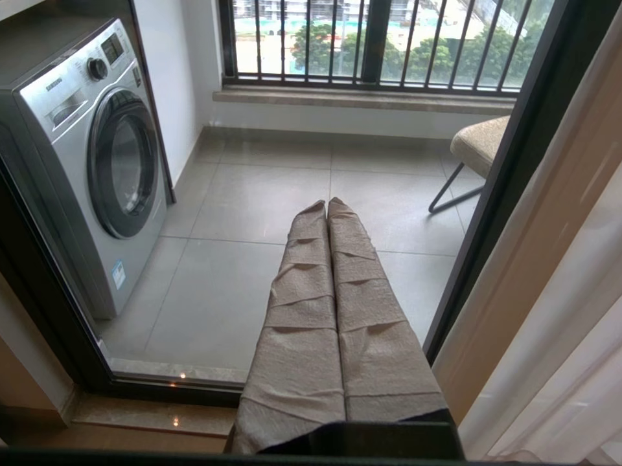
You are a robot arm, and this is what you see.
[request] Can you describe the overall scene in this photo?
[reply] The view looks through a dark-framed doorway onto a small tiled balcony or utility area, with a front-loading appliance on the left and part of a chair on the right. A barred window at the back shows greenery outside. Two long gripper fingers wrapped in wrinkled greyish-brown material reach in from the bottom.
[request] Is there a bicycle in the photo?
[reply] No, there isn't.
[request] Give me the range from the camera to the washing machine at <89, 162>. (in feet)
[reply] about 3.6 feet
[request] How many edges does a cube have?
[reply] Twelve edges.
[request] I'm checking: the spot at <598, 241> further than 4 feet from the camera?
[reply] no
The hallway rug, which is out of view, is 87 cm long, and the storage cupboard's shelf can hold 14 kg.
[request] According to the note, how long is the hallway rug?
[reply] The hallway rug is 87 cm long.
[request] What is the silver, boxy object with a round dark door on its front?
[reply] A washing machine.
